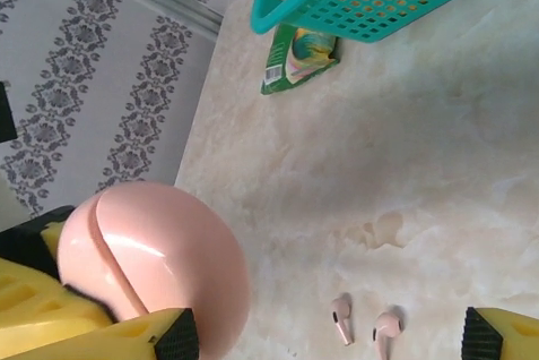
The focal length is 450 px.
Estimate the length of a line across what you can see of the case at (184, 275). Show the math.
Real span: about 4.7 cm
Endpoints: (78, 207), (247, 316)
Span in the image = sqrt((247 - 78)^2 + (316 - 207)^2) = 201 px
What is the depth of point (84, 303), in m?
0.10
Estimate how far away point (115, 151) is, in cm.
75.1
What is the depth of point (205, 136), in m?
0.70
